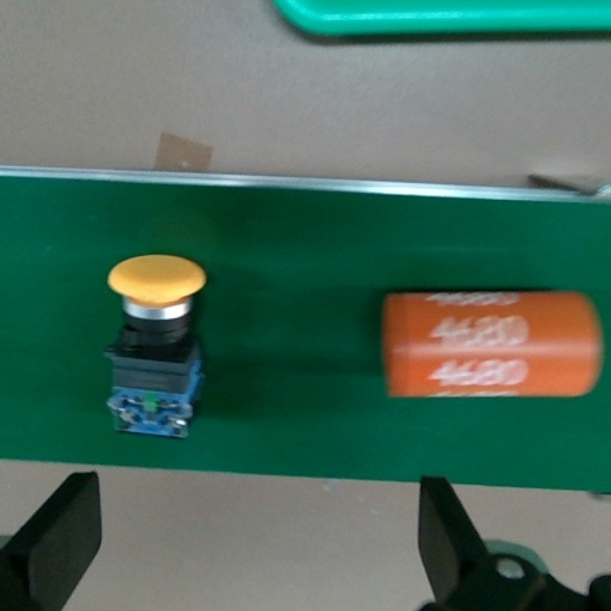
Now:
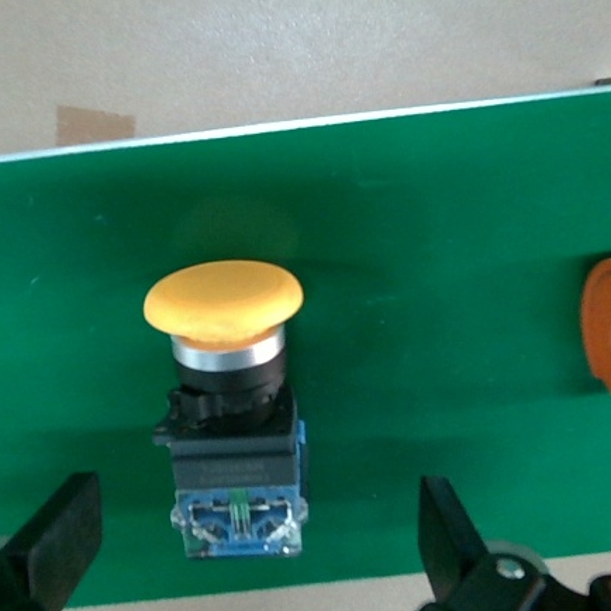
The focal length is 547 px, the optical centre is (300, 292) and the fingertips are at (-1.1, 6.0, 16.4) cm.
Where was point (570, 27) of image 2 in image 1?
[518, 137]
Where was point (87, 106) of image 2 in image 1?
[182, 136]
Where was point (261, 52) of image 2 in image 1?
[305, 120]
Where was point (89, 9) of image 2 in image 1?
[194, 74]
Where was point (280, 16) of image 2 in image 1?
[323, 99]
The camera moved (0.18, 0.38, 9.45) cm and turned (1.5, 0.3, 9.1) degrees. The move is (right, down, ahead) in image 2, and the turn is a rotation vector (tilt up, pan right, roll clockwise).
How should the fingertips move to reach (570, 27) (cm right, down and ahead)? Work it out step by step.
Match in image 1: (518, 137)
Lens distortion: small
Corrected for the turn = (518, 137) rotated by (-1.5, -0.3, -9.1) degrees = (487, 121)
Disparity in y = 121 - 27 = 94 px
Pixels from centre = 121 - 292 = -171 px
Depth = (focal length · move down - pixels from centre · move ahead) / disparity = (547 · 0.38 - (-171) · 9.45) / 94 = (207.86 - (-1615.95)) / 94 = 1823.81 / 94 = 19.4 cm
Right of the camera ≈ 9.7 cm
Down from the camera ≈ -9.6 cm
From the fingertips = (right, down, depth) - fingertips = (9.7, -9.6, 19.4) - (-1.1, 6.0, 16.4) = (10.8, -15.6, 3.0) cm
Between the fingers? no
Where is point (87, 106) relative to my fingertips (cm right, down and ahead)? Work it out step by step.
Match in image 1: (182, 136)
Lens distortion: small
Corrected for the turn = (182, 136) rotated by (-1.5, -0.3, -9.1) degrees = (158, 172)
Disparity in x = 158 - 87 = 71 px
Pixels from centre = 158 - 300 = -142 px
Depth = (focal length · move right - pixels from centre · move ahead) / disparity = (547 · 0.18 - (-142) · 9.45) / 71 = (98.46 - (-1341.9)) / 71 = 1440.36 / 71 = 20.3 cm
Right of the camera = (x - centre x) · depth / focal length = (87 - 300) · 20.3 / 547 = -7.9 cm
Down from the camera = (y - centre y) · depth / focal length = (106 - 292) · 20.3 / 547 = -6.9 cm
From the fingertips = (right, down, depth) - fingertips = (-7.9, -6.9, 20.3) - (-1.1, 6.0, 16.4) = (-6.8, -12.9, 3.9) cm
Between the fingers? no
